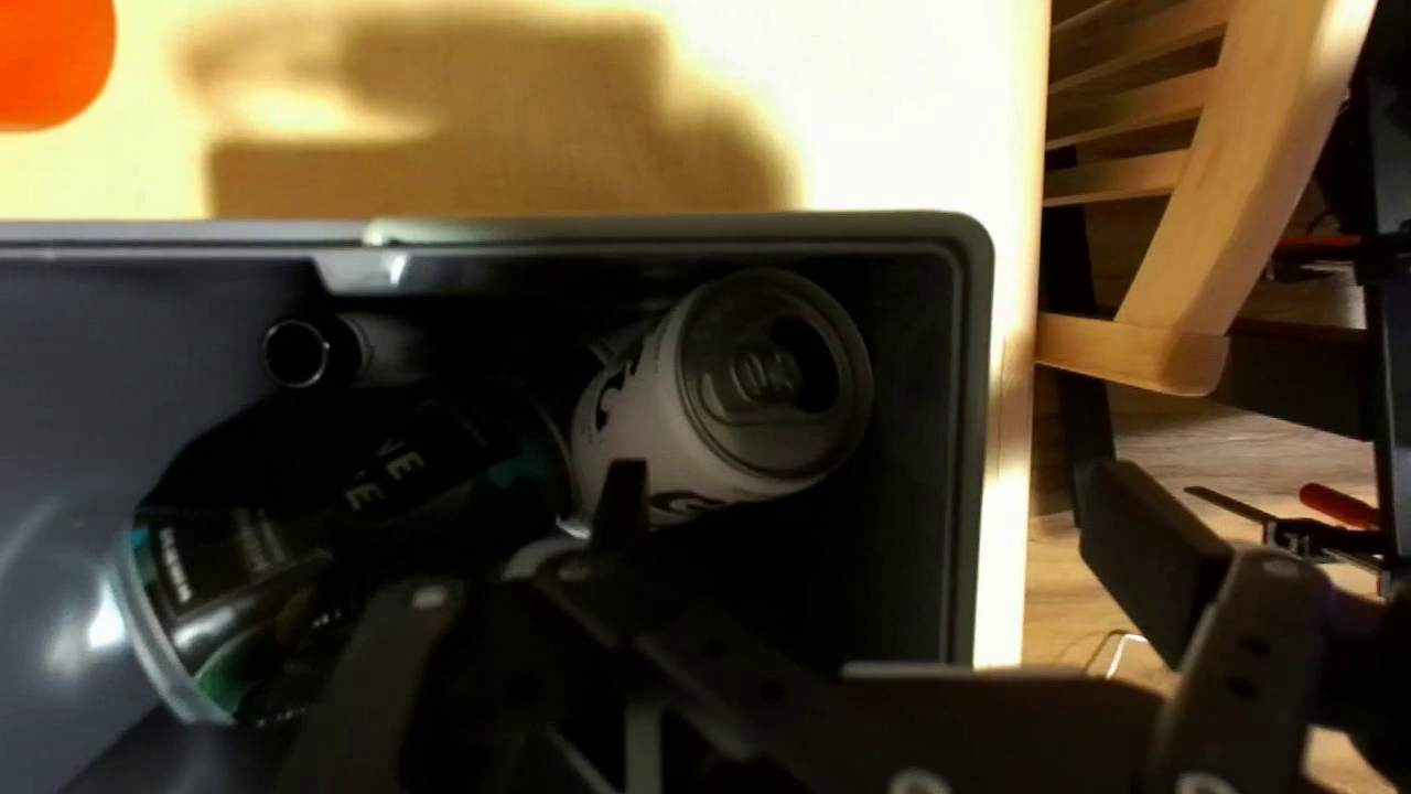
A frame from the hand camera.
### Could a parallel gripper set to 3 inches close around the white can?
yes

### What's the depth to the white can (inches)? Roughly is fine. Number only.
8

